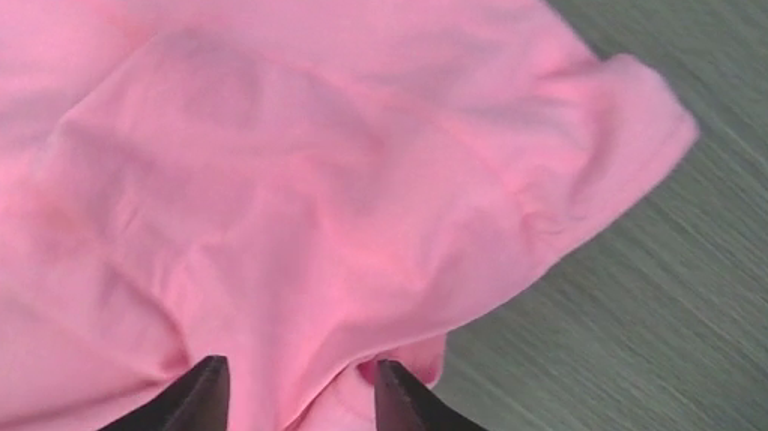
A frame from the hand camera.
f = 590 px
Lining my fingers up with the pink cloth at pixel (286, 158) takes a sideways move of 0.4 inches left.
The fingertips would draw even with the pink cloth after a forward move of 5.8 inches.
